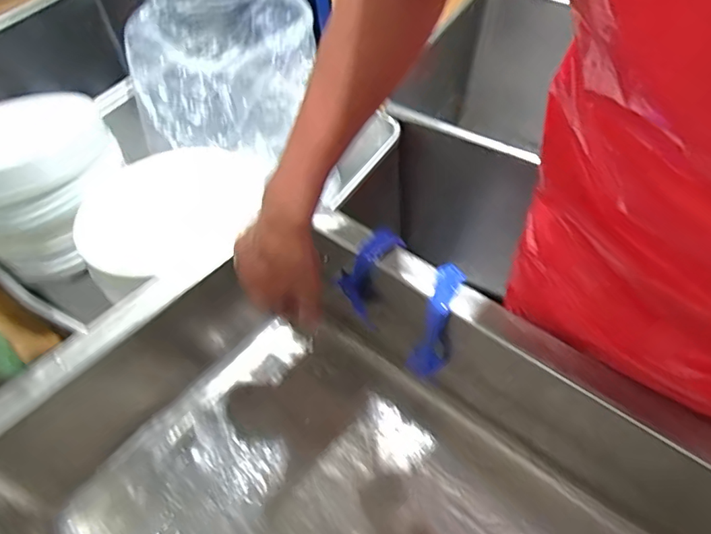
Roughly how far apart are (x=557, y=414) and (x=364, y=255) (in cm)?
31.7

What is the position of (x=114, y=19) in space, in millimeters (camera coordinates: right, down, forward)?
(-896, -923, 1925)

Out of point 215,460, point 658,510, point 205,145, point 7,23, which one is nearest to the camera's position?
point 658,510

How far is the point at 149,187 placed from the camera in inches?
37.79

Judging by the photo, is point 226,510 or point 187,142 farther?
point 187,142

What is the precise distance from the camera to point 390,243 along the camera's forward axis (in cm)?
61.5

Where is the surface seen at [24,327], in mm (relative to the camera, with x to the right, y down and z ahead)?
(-1110, 202, 1735)

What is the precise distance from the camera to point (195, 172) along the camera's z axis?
3.423 ft

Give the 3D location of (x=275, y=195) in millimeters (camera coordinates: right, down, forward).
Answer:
(-72, -64, 466)

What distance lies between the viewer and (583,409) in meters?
0.643

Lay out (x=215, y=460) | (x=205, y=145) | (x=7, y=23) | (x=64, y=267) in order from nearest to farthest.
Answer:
(x=215, y=460), (x=64, y=267), (x=205, y=145), (x=7, y=23)

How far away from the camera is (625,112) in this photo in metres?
0.278

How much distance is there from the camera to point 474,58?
1.472 m

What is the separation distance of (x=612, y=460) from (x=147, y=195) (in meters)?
0.844

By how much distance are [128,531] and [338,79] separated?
557mm

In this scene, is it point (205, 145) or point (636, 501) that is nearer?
point (636, 501)

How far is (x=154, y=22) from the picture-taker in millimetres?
1232

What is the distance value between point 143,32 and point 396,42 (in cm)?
101.7

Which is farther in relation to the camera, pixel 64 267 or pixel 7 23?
pixel 7 23

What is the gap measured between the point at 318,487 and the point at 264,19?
1.024 meters

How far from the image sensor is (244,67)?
1.194 m

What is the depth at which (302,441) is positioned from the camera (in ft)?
2.123

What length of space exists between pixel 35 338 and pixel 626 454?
5.887 feet
